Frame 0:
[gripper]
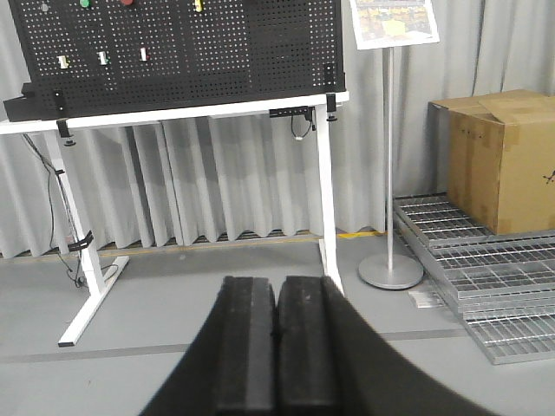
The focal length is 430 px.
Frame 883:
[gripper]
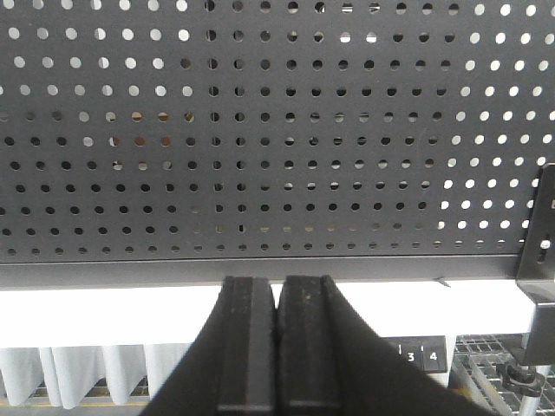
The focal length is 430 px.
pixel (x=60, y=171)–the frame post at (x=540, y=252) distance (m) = 0.3
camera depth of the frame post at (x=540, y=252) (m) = 0.3
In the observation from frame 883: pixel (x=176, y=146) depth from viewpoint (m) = 0.3
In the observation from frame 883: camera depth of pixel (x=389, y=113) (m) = 0.3
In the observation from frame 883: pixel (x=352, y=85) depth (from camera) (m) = 0.3
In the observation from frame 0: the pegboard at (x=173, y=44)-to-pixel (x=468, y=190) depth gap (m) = 0.5
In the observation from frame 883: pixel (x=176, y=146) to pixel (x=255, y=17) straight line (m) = 0.1
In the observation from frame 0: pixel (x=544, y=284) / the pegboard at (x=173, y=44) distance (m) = 1.5
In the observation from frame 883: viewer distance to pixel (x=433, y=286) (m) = 0.3
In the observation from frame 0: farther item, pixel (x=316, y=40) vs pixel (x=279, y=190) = pixel (x=279, y=190)
